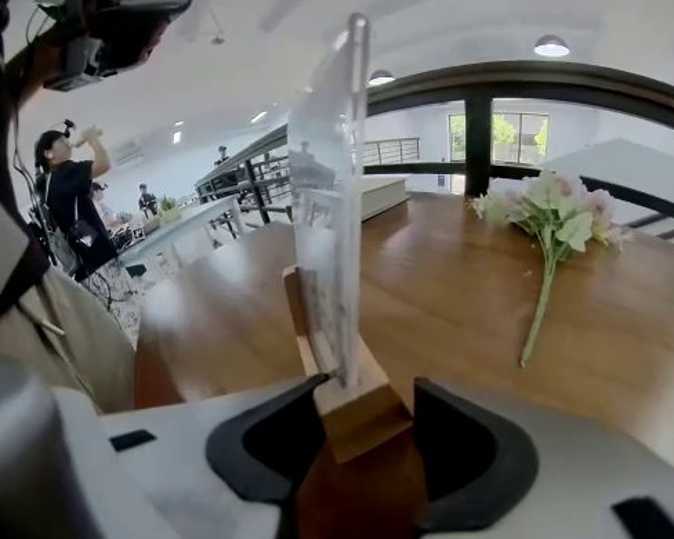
Estimate the camera's range to the spot at (x=486, y=115).
Answer:
31.4 cm
is the spot at (x=421, y=347) closer than 20 cm to the camera
Answer:
Yes
What is the depth value of the spot at (x=380, y=266)?
Answer:
22.2 cm
The spot at (x=421, y=347) from the spot at (x=380, y=266), distance?
Answer:
11.2 cm
the depth at the spot at (x=413, y=94)?
Answer:
39.0 cm
In terms of depth, which comes first from the camera: the spot at (x=380, y=347) or the spot at (x=459, y=377)?
Answer:
The spot at (x=459, y=377)
How far is the spot at (x=413, y=94) located from the spot at (x=380, y=347)?
Answer:
55.4 cm
In this image, is the spot at (x=511, y=328) over 20 cm away from the camera?
Answer:
No
